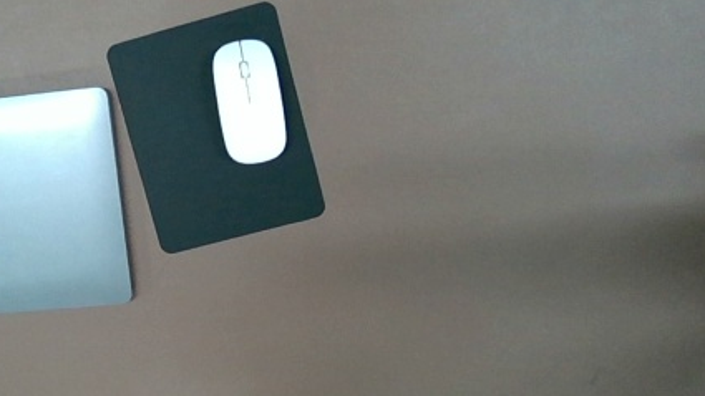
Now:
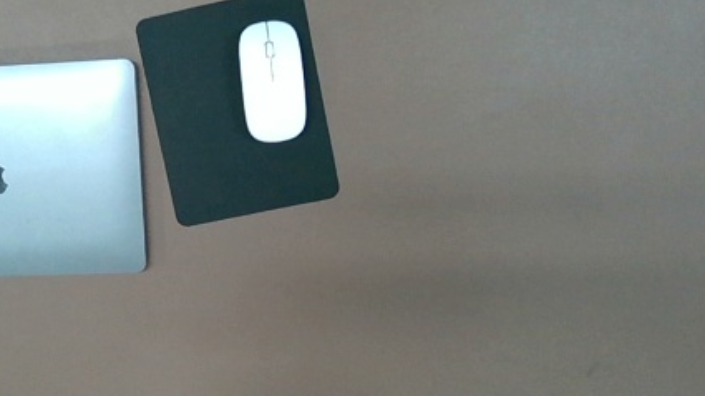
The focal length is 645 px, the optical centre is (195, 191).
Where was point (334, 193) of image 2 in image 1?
[320, 211]
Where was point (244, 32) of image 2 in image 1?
[217, 53]
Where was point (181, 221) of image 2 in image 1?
[166, 248]
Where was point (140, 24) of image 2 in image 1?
[110, 50]
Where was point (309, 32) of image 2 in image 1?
[284, 48]
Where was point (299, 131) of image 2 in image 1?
[280, 151]
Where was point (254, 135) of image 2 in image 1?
[234, 157]
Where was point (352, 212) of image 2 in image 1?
[340, 230]
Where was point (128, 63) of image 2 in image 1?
[101, 91]
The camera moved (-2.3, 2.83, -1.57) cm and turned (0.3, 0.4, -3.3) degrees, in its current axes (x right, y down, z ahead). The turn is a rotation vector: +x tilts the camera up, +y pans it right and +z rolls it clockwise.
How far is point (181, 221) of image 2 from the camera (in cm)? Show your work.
Match in image 1: (166, 248)
Lens distortion: small
With the camera's turn undone = (166, 248) rotated by (-0.3, -0.4, 3.3) degrees = (158, 250)
Parallax in y = 250 - 221 = 29 px
Pixels from centre = 250 - 191 = 59 px
Depth = (focal length * move down - pixels from centre * move ahead) / parallax = (645 * 2.83 - 59 * (-1.57)) / 29 = (1825.35 - (-92.63)) / 29 = 1917.98 / 29 = 66.1 cm
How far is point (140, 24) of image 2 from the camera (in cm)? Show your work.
Match in image 1: (110, 50)
Lens distortion: small
With the camera's turn undone = (110, 50) rotated by (-0.3, -0.4, 3.3) degrees = (114, 49)
Parallax in x = 114 - 140 = -26 px
Pixels from centre = 114 - 195 = -81 px
Depth = (focal length * move right - pixels from centre * move ahead) / parallax = (645 * (-2.3) - (-81) * (-1.57)) / (-26) = (-1483.5 - 127.17) / (-26) = -1610.67 / (-26) = 61.9 cm
